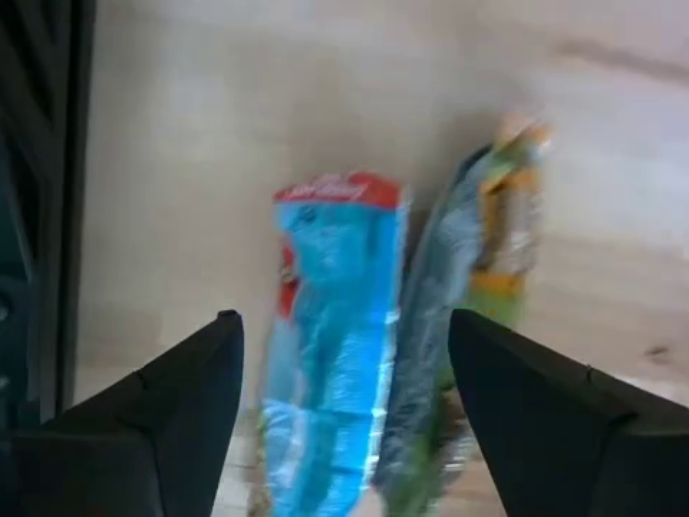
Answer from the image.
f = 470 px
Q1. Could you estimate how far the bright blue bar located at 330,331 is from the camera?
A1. 116 millimeters.

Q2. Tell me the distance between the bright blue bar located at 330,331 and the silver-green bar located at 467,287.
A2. 37 millimeters.

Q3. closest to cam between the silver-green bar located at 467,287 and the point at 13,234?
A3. The point at 13,234.

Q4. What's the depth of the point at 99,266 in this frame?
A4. 132 millimeters.

